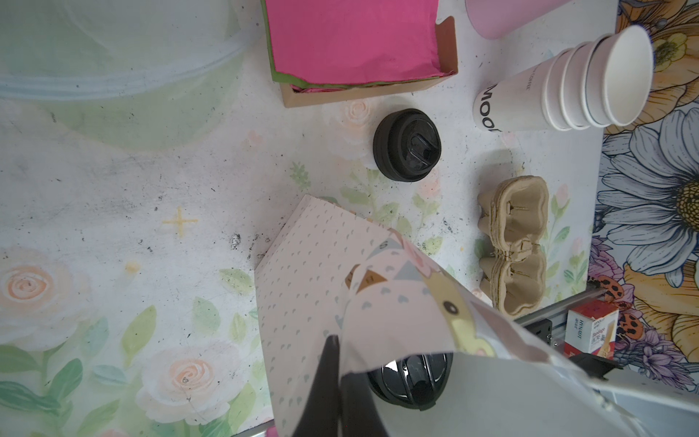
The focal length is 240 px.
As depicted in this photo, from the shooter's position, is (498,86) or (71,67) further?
(498,86)

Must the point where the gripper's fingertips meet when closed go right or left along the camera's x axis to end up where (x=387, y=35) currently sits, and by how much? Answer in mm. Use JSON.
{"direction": "right", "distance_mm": 53}

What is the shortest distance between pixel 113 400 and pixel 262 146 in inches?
12.03

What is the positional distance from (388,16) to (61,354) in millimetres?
477

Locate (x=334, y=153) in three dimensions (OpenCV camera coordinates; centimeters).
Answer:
(-0.9, -7.0, 31.7)

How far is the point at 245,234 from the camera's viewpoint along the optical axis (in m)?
0.291

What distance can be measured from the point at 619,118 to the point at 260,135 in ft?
1.265

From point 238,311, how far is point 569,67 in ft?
1.502

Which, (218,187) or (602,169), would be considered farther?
(602,169)

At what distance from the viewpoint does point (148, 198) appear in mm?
252

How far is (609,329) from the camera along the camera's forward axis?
56.0cm

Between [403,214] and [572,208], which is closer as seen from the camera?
[403,214]

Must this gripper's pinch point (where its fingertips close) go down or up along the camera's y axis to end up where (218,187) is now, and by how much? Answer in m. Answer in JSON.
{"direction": "up", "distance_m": 0.075}

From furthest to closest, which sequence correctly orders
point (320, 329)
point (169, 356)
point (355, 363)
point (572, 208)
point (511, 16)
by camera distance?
point (572, 208) → point (511, 16) → point (169, 356) → point (320, 329) → point (355, 363)

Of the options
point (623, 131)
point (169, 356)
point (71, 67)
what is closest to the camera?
point (71, 67)

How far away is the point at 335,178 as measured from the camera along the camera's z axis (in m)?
0.322

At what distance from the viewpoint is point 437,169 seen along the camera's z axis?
0.380 m

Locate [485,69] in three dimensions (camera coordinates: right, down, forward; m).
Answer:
(0.227, -0.211, 0.387)

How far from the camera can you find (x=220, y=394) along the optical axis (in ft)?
1.003

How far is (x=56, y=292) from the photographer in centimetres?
23.6

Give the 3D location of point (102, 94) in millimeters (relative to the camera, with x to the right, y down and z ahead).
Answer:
(-224, -103, 229)

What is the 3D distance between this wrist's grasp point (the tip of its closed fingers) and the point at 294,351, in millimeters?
82

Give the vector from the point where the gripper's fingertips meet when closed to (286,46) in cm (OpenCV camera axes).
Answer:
(-5.1, -19.3, 13.1)

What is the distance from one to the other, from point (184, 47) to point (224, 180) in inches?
5.03

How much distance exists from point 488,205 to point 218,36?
0.428 m

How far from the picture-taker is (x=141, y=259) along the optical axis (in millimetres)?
257

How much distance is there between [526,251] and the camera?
0.393 meters
